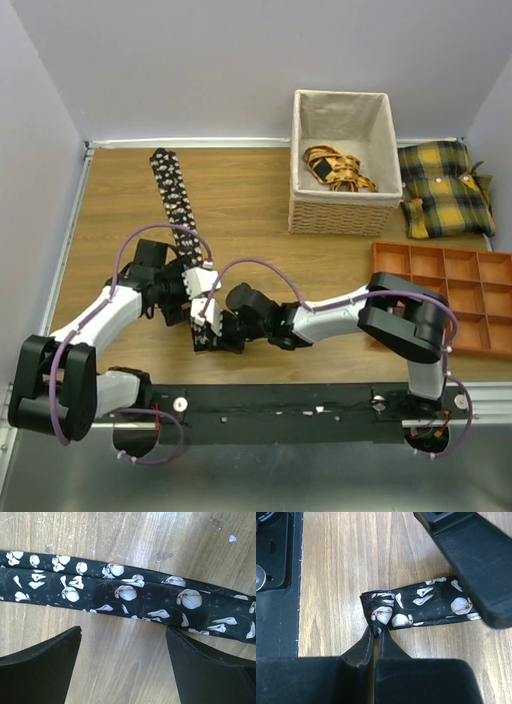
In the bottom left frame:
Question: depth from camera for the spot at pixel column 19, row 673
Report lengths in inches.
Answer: 2.7 in

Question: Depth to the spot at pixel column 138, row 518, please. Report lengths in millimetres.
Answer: 129 mm

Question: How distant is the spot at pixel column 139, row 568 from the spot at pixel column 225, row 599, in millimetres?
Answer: 75 mm

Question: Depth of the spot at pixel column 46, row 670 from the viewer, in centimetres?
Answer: 9.1 cm

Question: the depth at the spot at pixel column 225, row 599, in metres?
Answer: 0.123 m

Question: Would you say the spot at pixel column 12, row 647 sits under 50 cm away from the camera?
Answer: Yes

